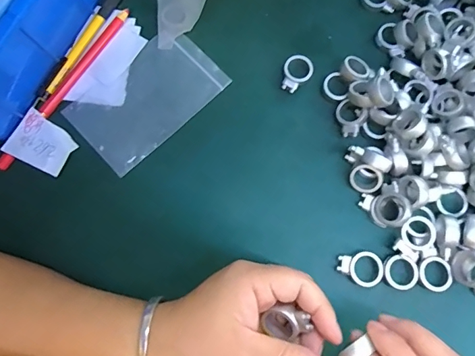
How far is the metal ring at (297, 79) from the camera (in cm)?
35.5
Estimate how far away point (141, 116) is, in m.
0.349
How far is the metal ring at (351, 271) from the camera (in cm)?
31.1
